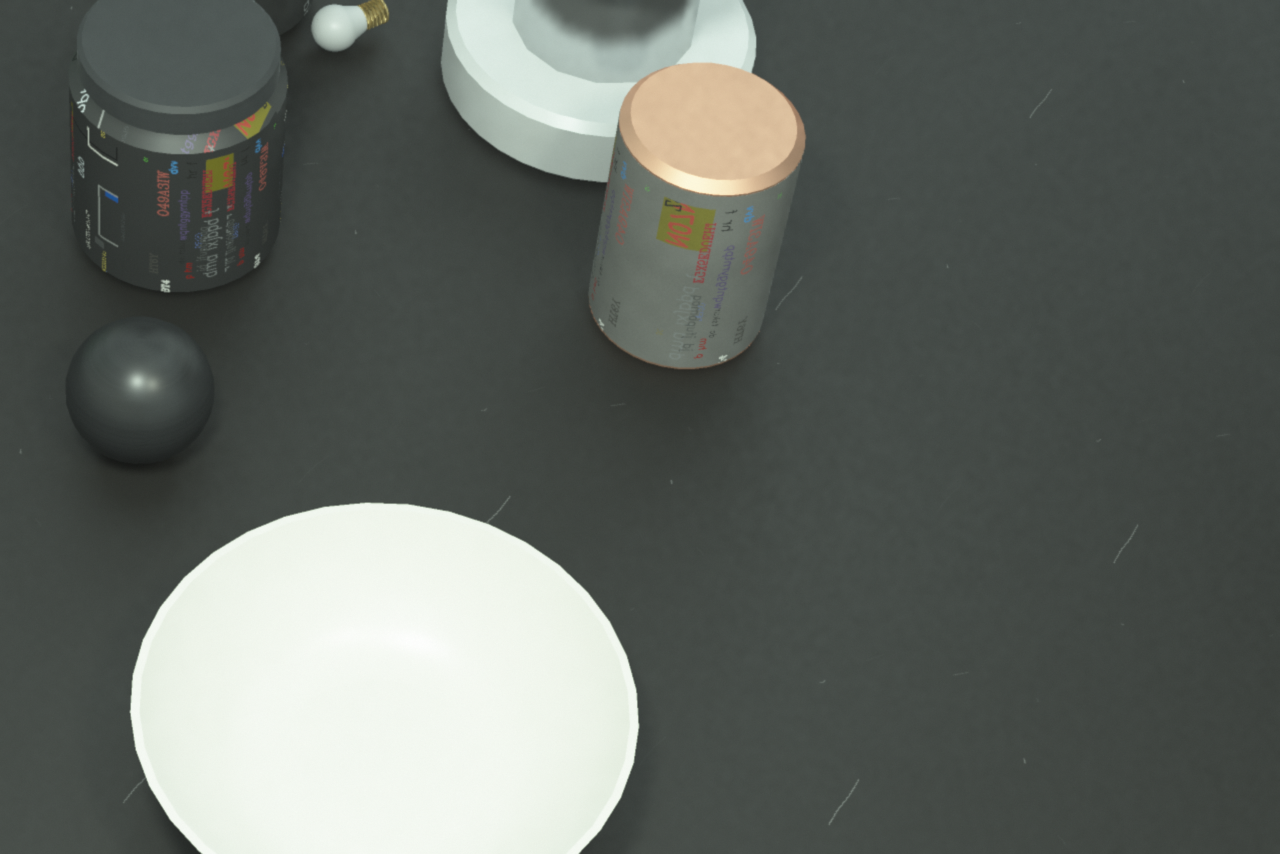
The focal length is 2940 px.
How long is the can at (694,214) from one end to the other?
12.6 centimetres
Can I get the width of the can at (694,214)?
7.3 centimetres
How far does the bowl at (383,692) sit from the bulb at (346,23)?
34.8 centimetres
The bulb at (346,23) and the bowl at (383,692): which is further from the camera?
the bulb
